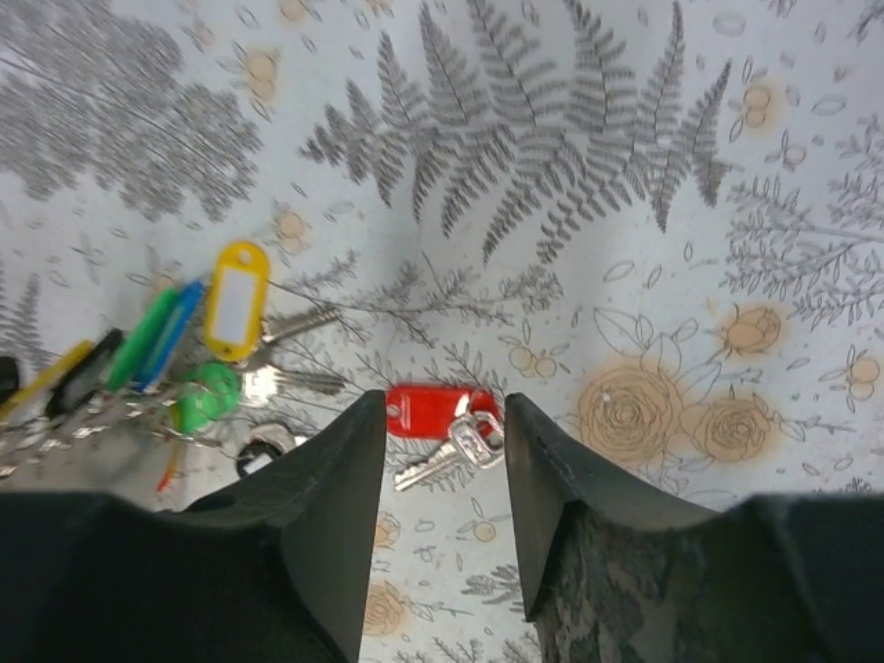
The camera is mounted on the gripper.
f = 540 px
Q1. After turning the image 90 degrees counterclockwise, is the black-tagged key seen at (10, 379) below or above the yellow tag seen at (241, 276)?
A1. below

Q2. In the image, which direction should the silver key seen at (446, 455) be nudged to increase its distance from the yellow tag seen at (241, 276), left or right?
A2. right

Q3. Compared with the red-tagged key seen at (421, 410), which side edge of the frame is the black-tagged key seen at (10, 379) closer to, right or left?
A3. left

